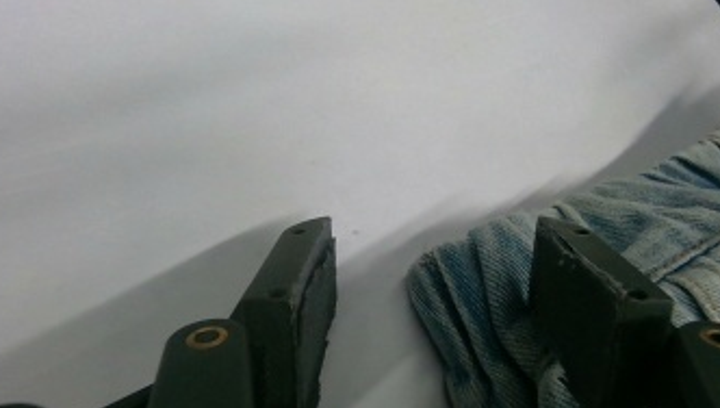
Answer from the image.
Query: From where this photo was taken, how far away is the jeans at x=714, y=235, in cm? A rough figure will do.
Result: 13 cm
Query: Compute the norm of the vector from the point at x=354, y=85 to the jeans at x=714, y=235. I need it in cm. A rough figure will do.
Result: 12 cm
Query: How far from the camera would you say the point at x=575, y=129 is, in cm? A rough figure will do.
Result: 19 cm
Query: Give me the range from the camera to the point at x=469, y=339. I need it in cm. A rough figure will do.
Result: 10 cm
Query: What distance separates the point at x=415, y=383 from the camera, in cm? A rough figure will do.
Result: 11 cm
